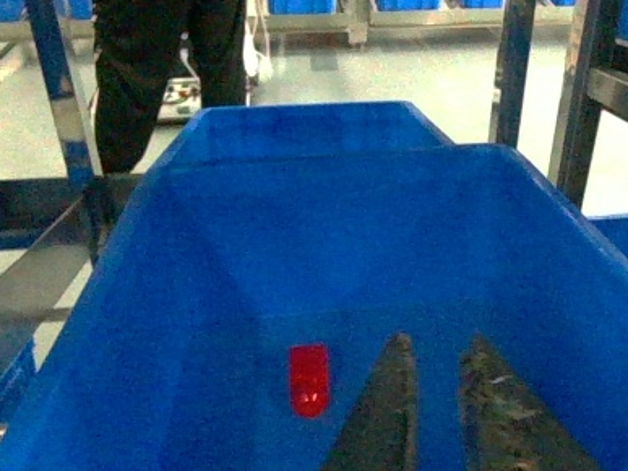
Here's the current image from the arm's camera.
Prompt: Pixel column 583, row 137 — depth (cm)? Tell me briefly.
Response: From the lens, pixel column 583, row 137 is about 97.5 centimetres away.

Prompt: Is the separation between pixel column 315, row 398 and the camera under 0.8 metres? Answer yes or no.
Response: yes

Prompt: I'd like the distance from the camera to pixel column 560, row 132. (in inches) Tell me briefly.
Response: The camera sees pixel column 560, row 132 at a depth of 39.5 inches.

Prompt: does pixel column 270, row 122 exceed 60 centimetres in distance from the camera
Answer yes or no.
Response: yes

